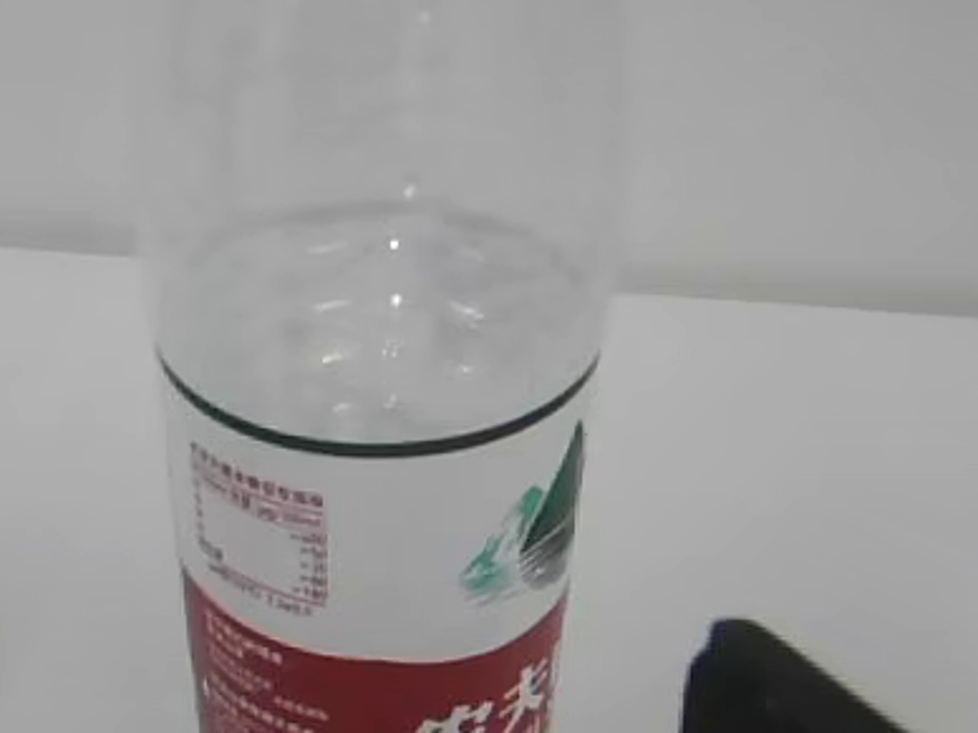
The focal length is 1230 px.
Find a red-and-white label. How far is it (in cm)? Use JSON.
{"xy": [376, 598], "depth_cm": 16.2}
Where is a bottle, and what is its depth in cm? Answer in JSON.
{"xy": [381, 127], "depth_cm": 41.5}
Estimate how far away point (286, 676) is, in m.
0.175
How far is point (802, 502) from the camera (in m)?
0.333
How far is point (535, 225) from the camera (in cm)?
42.6
